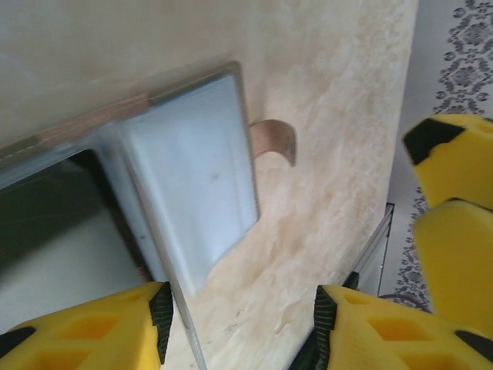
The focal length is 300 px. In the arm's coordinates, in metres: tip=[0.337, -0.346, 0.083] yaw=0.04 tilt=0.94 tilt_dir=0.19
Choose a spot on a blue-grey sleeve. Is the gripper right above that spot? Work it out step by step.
Blue-grey sleeve: at (192, 177)
Where the gripper would land: (134, 242)
Error right in the image ~ 0.034 m
Error up in the image ~ 0.020 m
Image right, in the arm's axes = (cos(yaw), sin(yaw)) = (cos(0.04), sin(0.04)) = (0.999, 0.040)
Image up, in the arm's axes = (-sin(yaw), cos(yaw)) = (-0.040, 0.999)
Move = error right * image right + error up * image up = 0.034 * (0.999, 0.040) + 0.020 * (-0.040, 0.999) = (0.033, 0.021) m
New position = tip + move = (0.337, -0.346) + (0.033, 0.021) = (0.370, -0.325) m
Length of the move = sqrt(0.033**2 + 0.021**2) = 0.039 m
Lined up (within 0.02 m)? 0.039 >= 0.02, so no
